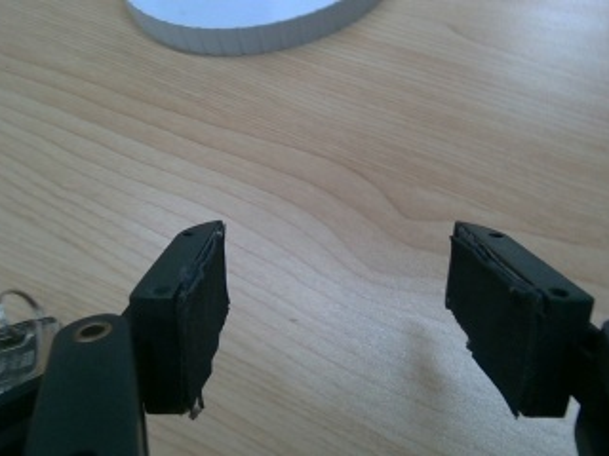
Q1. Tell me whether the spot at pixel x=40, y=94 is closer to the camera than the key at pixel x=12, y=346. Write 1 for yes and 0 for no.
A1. 0

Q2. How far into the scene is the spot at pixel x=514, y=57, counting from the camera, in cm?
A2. Approximately 18.9 cm.

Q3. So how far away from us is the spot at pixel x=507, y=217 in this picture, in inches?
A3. 6.0 in or so.

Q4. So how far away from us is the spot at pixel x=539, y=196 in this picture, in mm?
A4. I'd say 155 mm.

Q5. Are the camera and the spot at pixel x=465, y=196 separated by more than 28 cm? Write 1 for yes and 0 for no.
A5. 0

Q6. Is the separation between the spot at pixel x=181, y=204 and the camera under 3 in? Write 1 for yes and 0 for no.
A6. 0

